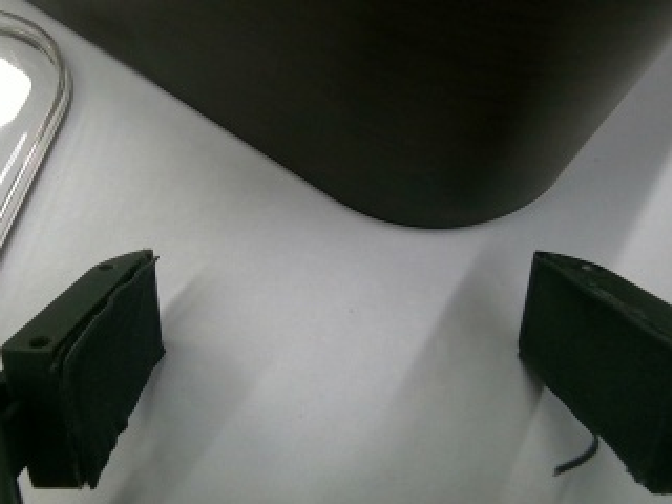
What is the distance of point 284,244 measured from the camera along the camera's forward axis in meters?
0.111

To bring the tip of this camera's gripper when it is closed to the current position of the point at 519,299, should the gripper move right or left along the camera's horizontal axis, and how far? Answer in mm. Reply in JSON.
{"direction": "right", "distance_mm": 42}

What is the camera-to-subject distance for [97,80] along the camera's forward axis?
13.2 centimetres

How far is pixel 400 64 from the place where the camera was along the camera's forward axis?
0.074 m

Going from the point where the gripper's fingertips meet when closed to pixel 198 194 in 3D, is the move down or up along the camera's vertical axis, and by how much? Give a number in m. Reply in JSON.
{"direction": "up", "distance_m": 0.023}

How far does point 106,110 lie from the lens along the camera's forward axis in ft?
0.417

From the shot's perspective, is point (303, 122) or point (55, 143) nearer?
point (303, 122)

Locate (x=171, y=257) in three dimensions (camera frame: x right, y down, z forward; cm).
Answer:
(-4.0, 0.1, 10.7)

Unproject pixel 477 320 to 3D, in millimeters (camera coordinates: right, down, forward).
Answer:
(32, 15, 105)

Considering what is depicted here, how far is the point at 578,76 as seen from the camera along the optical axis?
7.5cm

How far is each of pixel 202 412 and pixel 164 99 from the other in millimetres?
89

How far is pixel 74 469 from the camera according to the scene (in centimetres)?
5.8

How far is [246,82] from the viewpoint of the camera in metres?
0.101

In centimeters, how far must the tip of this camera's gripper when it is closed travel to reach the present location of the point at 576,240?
5.9

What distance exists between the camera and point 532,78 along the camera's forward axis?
0.073 metres

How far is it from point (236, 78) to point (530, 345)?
0.279ft

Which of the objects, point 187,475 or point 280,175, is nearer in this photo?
point 187,475

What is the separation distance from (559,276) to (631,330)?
1.6 centimetres

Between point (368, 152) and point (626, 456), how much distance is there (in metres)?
0.067

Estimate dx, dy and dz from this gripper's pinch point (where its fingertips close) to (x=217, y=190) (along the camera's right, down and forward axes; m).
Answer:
(-0.032, -0.024, 0.003)

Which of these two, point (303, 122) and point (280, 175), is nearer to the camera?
point (303, 122)

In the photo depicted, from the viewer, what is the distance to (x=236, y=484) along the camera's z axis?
86mm

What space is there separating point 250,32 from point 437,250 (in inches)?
2.53

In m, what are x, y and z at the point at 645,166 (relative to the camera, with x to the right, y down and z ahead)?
(0.083, -0.023, 0.129)

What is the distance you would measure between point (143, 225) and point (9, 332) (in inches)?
1.50
